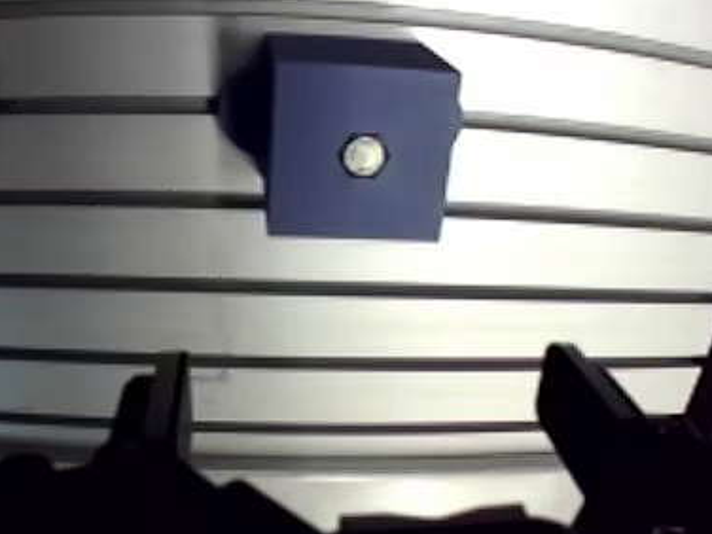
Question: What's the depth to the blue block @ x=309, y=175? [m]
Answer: 0.291

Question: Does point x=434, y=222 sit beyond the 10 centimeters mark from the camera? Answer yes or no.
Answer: yes

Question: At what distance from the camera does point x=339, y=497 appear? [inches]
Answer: 18.3

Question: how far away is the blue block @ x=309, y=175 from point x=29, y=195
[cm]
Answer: 16.4

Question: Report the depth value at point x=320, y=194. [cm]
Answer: 29.6

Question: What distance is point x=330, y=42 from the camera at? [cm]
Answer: 31.3

